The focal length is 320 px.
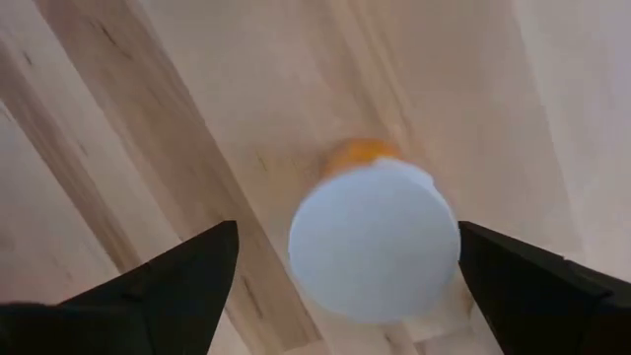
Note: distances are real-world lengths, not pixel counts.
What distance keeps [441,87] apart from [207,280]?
113 mm

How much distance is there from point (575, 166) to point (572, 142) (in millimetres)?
11

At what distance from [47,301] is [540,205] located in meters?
0.268

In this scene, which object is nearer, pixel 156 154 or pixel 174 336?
pixel 174 336

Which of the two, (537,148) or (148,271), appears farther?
(537,148)

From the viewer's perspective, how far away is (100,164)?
15.8 cm

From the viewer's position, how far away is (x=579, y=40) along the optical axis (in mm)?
122

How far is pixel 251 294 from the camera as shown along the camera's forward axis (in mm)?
169

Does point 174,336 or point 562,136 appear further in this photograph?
point 562,136

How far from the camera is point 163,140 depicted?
0.151m

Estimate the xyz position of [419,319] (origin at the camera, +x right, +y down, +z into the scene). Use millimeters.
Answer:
(51, 72, 162)

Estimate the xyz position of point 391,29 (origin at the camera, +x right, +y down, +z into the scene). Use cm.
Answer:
(2.9, -6.0, 12.8)

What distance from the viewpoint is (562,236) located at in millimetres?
143

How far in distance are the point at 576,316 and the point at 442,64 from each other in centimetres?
10.0

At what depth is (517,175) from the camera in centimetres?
13.8

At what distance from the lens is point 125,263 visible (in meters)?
0.173

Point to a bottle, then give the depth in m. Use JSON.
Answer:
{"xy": [375, 237], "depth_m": 0.081}

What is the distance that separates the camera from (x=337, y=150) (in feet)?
0.470
